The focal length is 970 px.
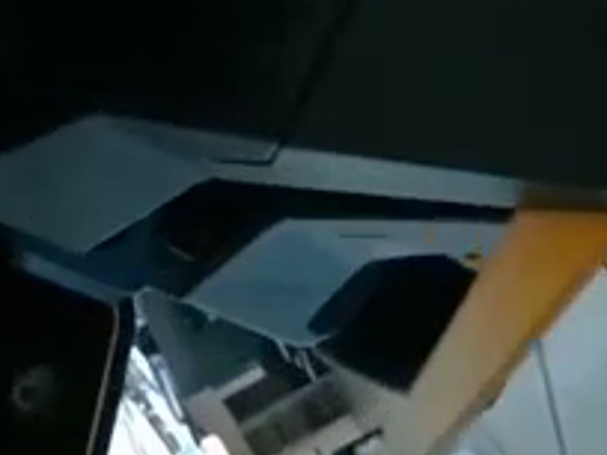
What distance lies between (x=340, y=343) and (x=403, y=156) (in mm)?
79

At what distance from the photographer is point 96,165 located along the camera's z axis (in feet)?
0.350

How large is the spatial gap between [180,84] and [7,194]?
0.094 feet

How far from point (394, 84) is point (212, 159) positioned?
2.2 centimetres

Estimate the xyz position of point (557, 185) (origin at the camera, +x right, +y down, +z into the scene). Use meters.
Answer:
(0.021, -0.003, 0.081)

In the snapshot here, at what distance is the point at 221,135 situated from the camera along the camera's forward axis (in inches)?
3.67

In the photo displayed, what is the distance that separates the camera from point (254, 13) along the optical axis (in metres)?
0.094

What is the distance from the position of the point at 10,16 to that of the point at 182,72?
20 millimetres

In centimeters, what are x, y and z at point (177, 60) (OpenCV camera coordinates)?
(-1.2, -1.6, 9.7)

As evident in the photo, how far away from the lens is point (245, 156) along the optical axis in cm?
9.6

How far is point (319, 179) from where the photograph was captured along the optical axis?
9.4 centimetres

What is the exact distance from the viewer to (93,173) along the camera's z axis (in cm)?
10.9

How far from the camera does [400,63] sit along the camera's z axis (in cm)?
8.7

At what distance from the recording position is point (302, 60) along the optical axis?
3.58 inches

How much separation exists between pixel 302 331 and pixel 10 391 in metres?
0.046

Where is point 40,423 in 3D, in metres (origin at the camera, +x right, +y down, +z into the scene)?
(-0.041, 0.031, 0.149)

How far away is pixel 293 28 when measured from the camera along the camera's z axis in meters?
0.092
